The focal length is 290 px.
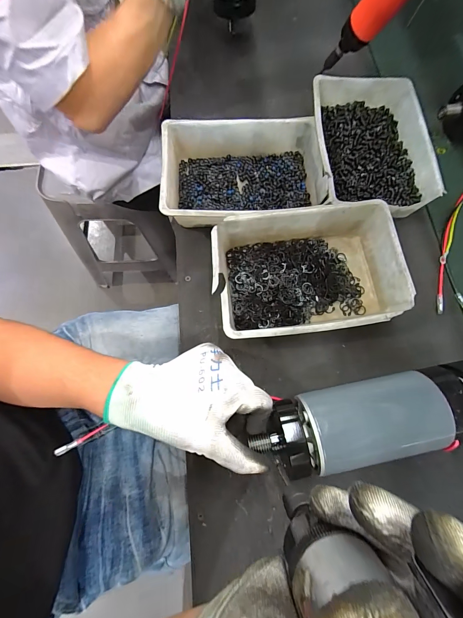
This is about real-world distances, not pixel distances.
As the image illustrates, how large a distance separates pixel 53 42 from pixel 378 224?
0.430 metres

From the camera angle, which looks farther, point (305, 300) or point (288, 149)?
point (288, 149)

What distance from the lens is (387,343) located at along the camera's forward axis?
1.121 ft

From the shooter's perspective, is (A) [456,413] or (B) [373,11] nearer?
(A) [456,413]

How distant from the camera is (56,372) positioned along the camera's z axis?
0.915 ft

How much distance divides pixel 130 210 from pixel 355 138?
58.3 cm

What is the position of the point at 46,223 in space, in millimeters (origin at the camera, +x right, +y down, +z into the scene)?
(-915, -424, 1419)

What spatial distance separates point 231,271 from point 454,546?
0.993 feet

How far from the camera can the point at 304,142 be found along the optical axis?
1.315 feet

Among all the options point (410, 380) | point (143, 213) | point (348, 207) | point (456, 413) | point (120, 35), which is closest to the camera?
point (456, 413)

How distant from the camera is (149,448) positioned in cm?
44.9

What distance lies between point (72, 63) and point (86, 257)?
66.4 cm

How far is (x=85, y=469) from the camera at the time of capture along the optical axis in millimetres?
388

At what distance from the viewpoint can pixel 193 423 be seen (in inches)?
9.58

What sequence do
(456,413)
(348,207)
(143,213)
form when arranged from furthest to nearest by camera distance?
(143,213)
(348,207)
(456,413)

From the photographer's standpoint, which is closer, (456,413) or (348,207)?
(456,413)

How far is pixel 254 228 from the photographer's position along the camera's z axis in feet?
1.119

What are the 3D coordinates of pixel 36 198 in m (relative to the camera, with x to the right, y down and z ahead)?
(-0.950, -0.536, 1.393)

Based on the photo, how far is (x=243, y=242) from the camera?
1.197ft

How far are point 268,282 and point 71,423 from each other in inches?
12.43

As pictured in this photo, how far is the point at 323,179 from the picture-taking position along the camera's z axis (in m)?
0.356

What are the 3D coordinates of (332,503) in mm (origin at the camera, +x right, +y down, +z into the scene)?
(46, 89, 131)

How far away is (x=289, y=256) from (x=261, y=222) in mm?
57
